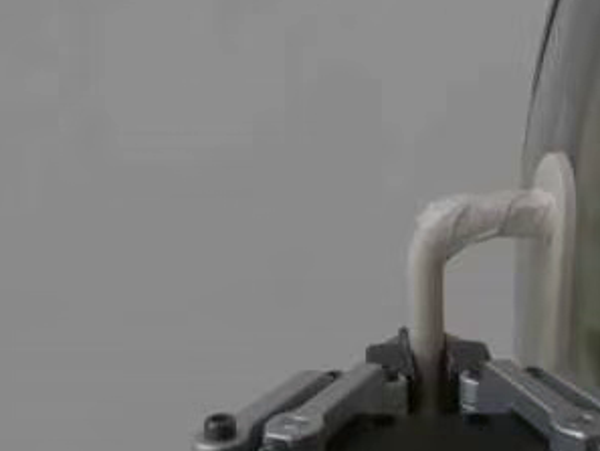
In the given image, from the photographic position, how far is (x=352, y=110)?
1.675ft

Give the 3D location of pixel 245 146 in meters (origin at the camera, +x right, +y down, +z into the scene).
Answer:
(-0.040, -0.060, 0.517)

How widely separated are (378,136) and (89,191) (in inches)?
8.74

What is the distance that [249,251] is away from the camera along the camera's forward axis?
1.703ft

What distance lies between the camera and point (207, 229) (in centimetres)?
52.0

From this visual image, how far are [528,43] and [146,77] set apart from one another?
0.967 feet

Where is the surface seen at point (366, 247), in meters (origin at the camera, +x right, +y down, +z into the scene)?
(0.053, 0.017, 0.513)

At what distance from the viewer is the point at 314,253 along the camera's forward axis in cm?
51.6

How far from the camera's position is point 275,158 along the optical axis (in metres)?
0.516

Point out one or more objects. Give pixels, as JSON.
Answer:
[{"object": "thin handle", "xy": [447, 237]}]

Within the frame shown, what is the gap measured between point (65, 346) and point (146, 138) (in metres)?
0.167

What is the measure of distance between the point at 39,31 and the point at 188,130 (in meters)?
0.133

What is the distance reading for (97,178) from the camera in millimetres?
523

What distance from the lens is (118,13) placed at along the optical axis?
0.520 meters

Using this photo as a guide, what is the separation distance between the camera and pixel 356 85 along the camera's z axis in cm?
51.0
